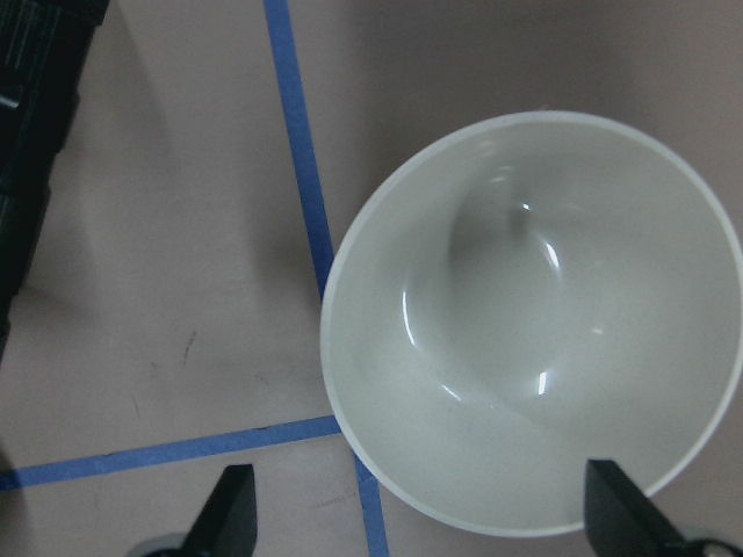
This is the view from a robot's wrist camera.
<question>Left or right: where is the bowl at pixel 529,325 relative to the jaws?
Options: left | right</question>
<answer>right</answer>
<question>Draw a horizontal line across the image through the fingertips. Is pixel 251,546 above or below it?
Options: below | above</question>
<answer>below</answer>
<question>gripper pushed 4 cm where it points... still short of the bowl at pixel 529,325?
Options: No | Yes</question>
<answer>Yes</answer>
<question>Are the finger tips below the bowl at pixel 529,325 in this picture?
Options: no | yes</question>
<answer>yes</answer>
